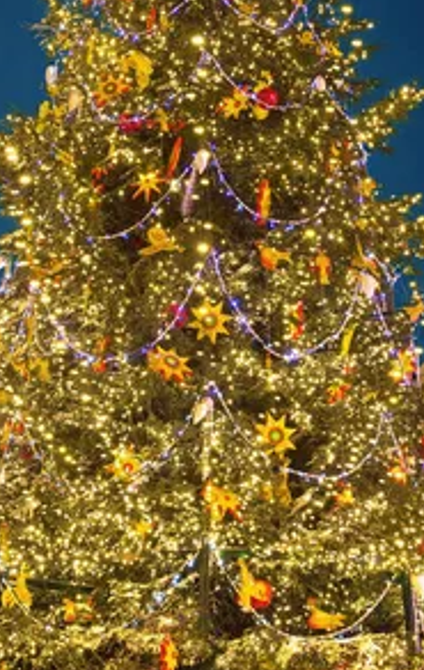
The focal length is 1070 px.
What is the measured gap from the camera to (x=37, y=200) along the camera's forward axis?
40.1ft

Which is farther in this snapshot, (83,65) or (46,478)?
(83,65)

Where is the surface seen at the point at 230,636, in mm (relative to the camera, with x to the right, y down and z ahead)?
(187, 3117, 11316)

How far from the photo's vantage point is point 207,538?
10.4m

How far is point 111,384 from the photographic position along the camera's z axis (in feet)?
36.4

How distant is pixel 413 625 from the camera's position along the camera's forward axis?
11174 mm

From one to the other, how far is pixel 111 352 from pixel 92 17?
515 centimetres

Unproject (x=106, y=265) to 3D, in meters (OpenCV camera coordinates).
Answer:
(-1.18, -0.79, 11.93)

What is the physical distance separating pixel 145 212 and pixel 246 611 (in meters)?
4.60

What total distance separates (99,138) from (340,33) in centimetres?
414

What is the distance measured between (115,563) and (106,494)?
69 cm

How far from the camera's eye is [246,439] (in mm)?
10619

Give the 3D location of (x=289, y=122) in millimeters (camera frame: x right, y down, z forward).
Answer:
(912, -2481, 12375)

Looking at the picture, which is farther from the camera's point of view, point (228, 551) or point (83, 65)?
point (83, 65)

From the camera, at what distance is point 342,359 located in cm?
1137

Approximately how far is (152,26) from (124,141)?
1.44 m

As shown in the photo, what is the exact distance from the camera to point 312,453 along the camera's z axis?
452 inches

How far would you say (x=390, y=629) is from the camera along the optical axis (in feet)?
39.2

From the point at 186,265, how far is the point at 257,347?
1260mm

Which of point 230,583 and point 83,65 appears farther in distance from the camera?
point 83,65

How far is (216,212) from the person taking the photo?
11969mm
